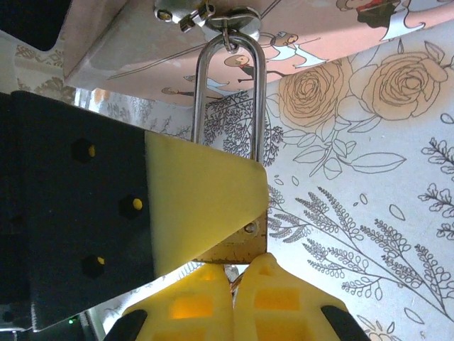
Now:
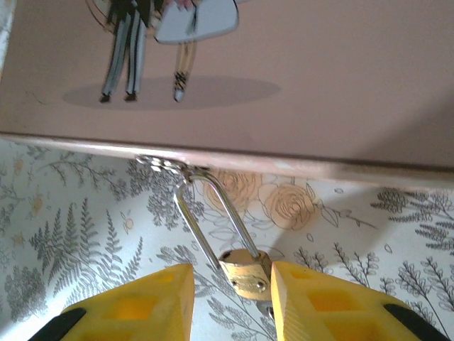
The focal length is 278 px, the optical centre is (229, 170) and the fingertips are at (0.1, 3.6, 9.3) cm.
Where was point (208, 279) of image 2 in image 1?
[301, 217]
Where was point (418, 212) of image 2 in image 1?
out of view
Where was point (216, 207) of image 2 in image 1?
[297, 125]
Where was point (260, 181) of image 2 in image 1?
[350, 69]
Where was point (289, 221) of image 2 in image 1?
[404, 107]
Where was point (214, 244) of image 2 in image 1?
[302, 171]
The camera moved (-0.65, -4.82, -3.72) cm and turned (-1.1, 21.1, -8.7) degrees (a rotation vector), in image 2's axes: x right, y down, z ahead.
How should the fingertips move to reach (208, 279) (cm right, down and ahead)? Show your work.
Same point in image 1: (301, 217)
Lens distortion: small
With the camera's turn undone = (301, 217) rotated by (1.1, -21.1, 8.7) degrees = (190, 213)
Disparity in y = 213 - 279 = -66 px
Pixels from centre = 213 - 170 = 43 px
Depth = (focal length · move down - pixels from centre · move ahead) / disparity = (278 · (-4.82) - 43 · (-3.72)) / (-66) = (-1339.96 - (-159.96)) / (-66) = -1180 / (-66) = 17.9 cm
Right of the camera = (x - centre x) · depth / focal length = (208 - 229) · 17.9 / 278 = -1.4 cm
Down from the camera = (y - centre y) · depth / focal length = (279 - 170) · 17.9 / 278 = 7.0 cm
From the fingertips = (right, down, depth) - fingertips = (-1.4, 7.0, 17.9) - (0.1, 3.6, 9.3) = (-1.5, 3.4, 8.6) cm
If I closed now, would that point be between the fingertips? no
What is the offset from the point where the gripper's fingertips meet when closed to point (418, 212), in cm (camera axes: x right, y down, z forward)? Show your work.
Same point in image 1: out of view, so can't triangulate
Depth by eye ≈ 13.1 cm
Right of the camera ≈ 9.1 cm
Down from the camera ≈ 2.0 cm
From the fingertips = (right, down, depth) - fingertips = (9.1, 2.0, 13.1) - (0.1, 3.6, 9.3) = (9.0, -1.6, 3.8) cm
If I closed now, would that point be between the fingertips? no
